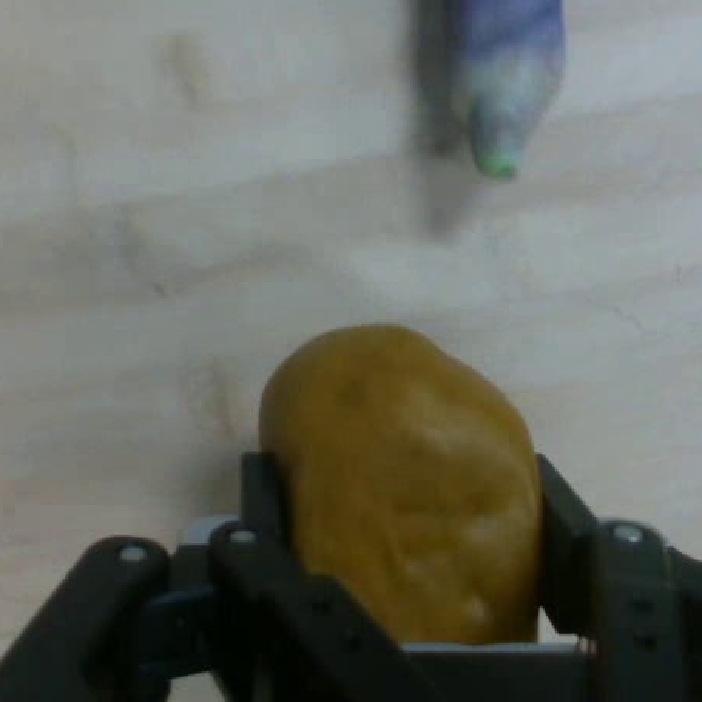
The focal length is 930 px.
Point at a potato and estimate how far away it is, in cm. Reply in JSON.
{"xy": [409, 479], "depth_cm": 15.3}
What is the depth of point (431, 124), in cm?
26.2
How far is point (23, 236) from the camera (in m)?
0.261
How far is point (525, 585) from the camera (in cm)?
15.0
